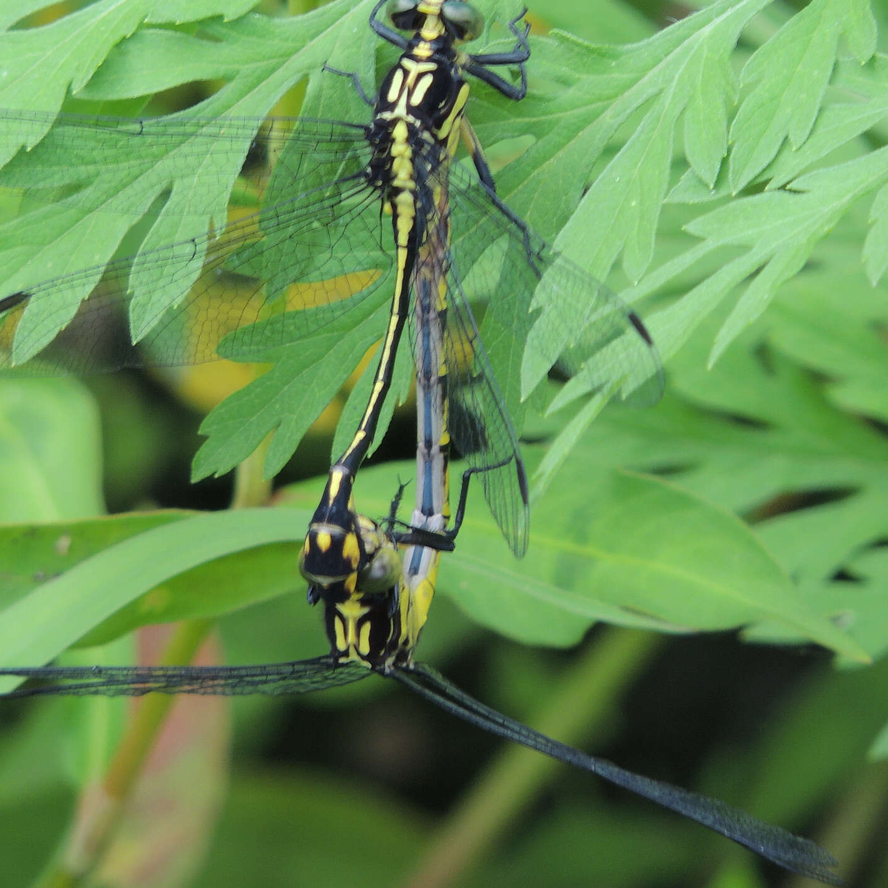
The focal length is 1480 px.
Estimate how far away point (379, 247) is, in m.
0.123
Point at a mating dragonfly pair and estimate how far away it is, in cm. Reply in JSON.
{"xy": [324, 289], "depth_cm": 12.9}
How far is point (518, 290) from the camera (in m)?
0.113
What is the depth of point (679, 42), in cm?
11.5
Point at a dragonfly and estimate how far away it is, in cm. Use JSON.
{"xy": [390, 656], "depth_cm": 12.1}
